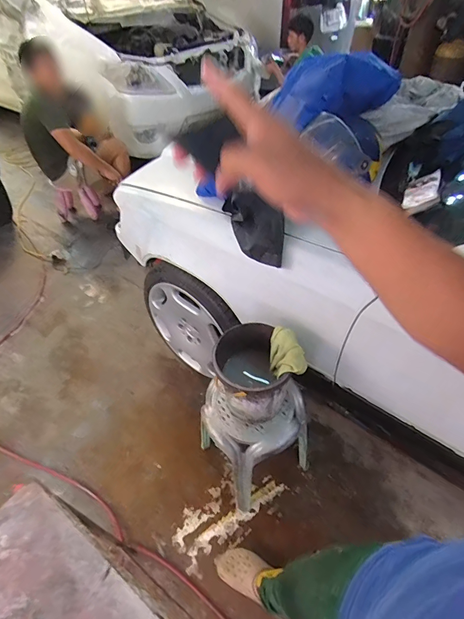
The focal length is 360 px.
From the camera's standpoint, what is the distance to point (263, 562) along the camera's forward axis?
116.8 cm

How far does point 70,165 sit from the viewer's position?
2212 mm

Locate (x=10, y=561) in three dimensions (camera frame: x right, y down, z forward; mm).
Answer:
(-388, 442, 630)

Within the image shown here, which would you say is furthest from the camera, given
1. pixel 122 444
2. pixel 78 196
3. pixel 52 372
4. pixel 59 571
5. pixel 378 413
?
pixel 78 196

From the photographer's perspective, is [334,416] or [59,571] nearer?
[59,571]

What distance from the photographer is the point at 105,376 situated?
1.689 metres

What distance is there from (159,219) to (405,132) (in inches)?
34.42

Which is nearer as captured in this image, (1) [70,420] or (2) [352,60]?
(2) [352,60]

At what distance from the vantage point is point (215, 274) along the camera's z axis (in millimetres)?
1212

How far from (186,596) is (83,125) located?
2697mm

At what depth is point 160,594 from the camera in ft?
3.397

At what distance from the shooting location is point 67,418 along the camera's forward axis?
61.33 inches

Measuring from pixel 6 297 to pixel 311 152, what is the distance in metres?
2.228

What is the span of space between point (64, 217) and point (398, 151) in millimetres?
2200

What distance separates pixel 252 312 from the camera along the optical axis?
1.183m

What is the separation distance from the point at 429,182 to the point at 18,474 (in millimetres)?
1758

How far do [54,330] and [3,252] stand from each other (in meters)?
0.836

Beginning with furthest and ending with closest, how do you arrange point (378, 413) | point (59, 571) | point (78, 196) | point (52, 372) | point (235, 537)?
point (78, 196), point (52, 372), point (235, 537), point (378, 413), point (59, 571)

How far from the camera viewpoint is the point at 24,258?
2.265m

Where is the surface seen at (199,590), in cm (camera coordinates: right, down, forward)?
(-10.4, 90.3, 115.9)

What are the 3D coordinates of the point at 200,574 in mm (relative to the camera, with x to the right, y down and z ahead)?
(-103, 875, 1187)

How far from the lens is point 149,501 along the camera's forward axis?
1332 mm

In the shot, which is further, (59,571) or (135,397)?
(135,397)
